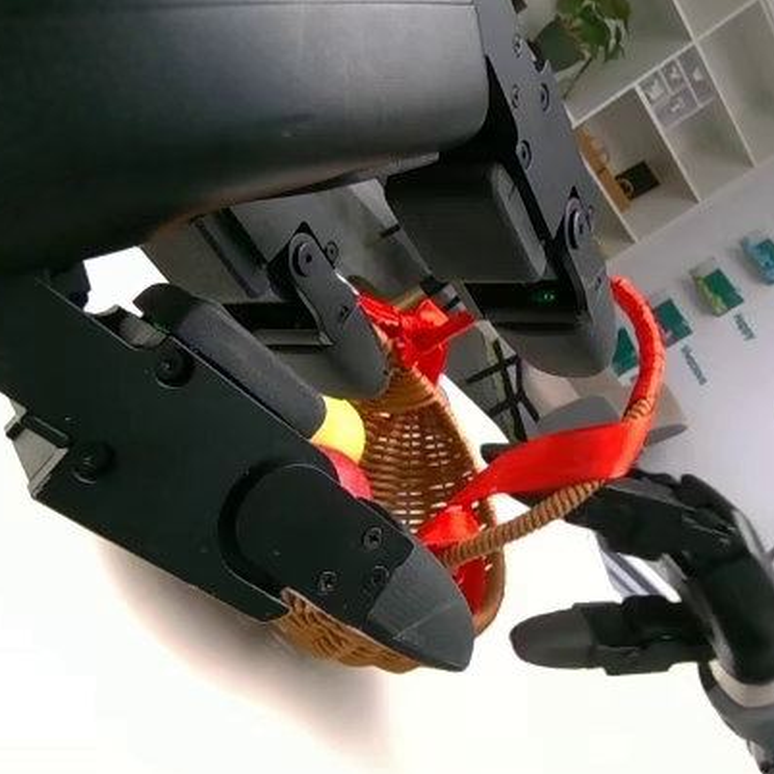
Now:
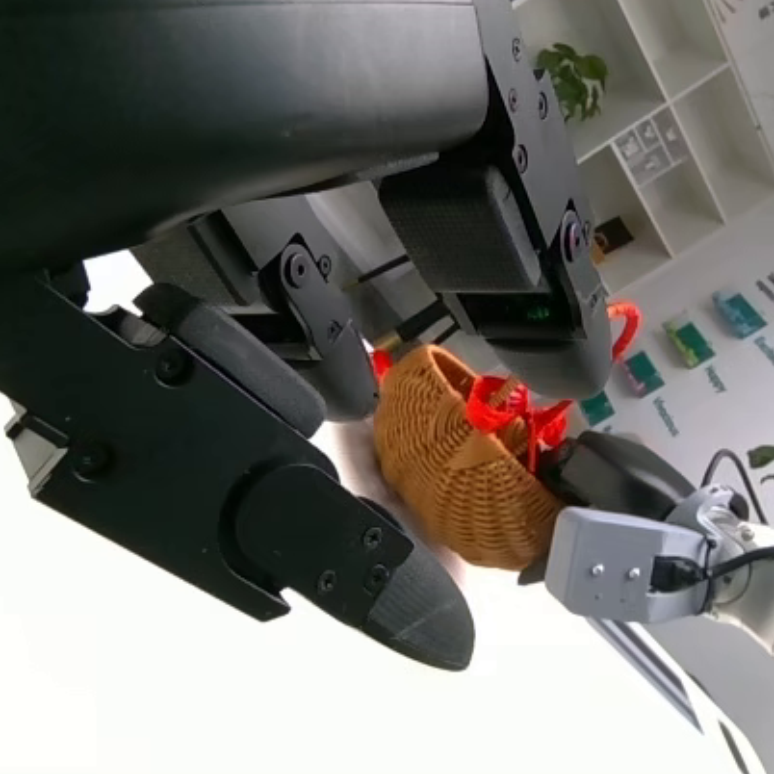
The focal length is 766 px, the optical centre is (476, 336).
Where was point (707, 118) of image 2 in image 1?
[735, 56]
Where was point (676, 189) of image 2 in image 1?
[703, 132]
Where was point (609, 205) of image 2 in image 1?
[634, 150]
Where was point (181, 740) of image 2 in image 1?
[204, 758]
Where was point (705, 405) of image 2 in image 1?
[734, 353]
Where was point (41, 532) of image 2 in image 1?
[54, 558]
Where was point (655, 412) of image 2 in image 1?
[683, 361]
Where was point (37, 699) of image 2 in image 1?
[56, 734]
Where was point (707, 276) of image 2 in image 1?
[735, 220]
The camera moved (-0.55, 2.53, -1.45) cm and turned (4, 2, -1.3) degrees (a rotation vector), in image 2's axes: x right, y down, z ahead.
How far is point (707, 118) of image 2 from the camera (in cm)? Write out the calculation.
Same point in image 1: (735, 56)
Lens distortion: small
Corrected for the turn = (735, 56) rotated by (-4, -2, 1.3) degrees = (706, 123)
Disparity in y = 123 - 118 = 5 px, too small to triangulate
Depth by eye ≈ 388.7 cm
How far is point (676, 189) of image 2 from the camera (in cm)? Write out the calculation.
Same point in image 1: (703, 132)
Lens distortion: small
Corrected for the turn = (703, 132) rotated by (-4, -2, 1.3) degrees = (675, 195)
Disparity in y = 195 - 189 = 6 px, too small to triangulate
Depth by eye ≈ 413.9 cm
